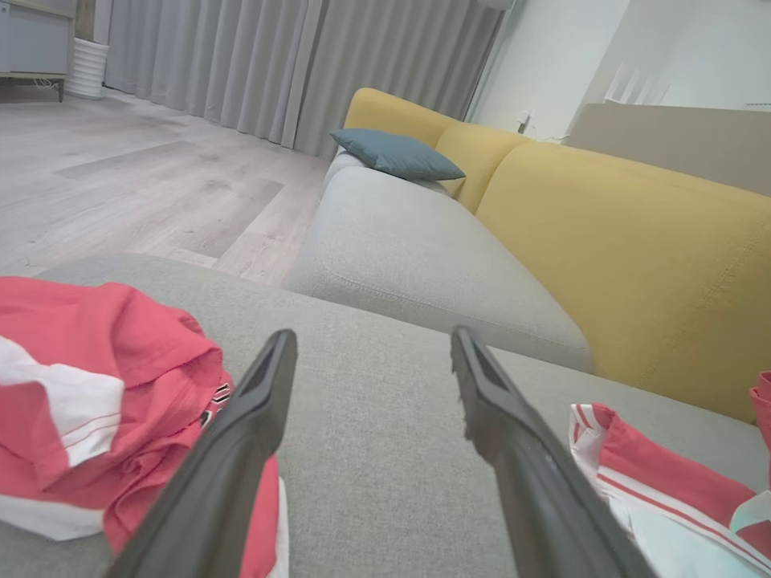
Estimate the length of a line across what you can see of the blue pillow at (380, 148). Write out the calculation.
Actual span ≈ 64.9 cm
Endpoints: (331, 132), (464, 177)
Apparent span = √((464 − 331)² + (177 − 132)²) = 140 px
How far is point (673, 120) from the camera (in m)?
1.163
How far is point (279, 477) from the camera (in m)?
0.231
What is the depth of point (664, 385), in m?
0.667
